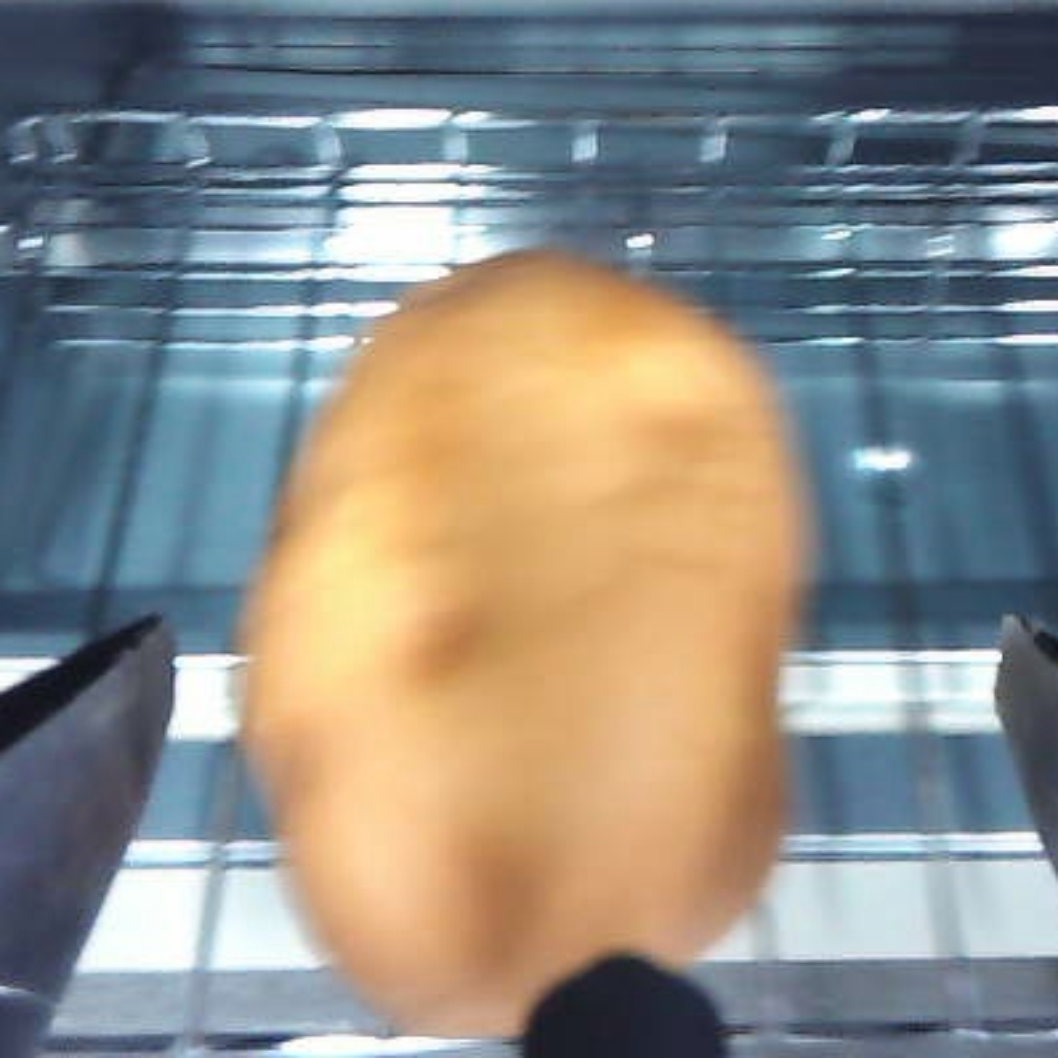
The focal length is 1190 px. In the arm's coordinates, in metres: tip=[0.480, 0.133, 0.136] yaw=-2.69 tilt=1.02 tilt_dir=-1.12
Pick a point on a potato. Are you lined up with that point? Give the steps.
Potato: pixel (538, 634)
Going straight down, the gripper lands at: (607, 657)
Error right in the image ≈ -0.008 m
Error up in the image ≈ 0.003 m
Image right, in the arm's axes = (cos(yaw), sin(yaw)) = (cos(-2.69), sin(-2.69)) = (-0.900, -0.436)
Image up, in the arm's axes = (-sin(yaw), cos(yaw)) = (0.436, -0.900)
Move = error right × image right + error up × image up = -0.008 × (-0.900, -0.436) + 0.003 × (0.436, -0.900) = (0.009, 0.001) m
Target = tip + move = (0.480, 0.133) + (0.009, 0.001) = (0.489, 0.134) m
Distance to move = √(0.009² + 0.001²) = 0.009 m
Lined up (within 0.02 m)? 0.009 < 0.02, so yes
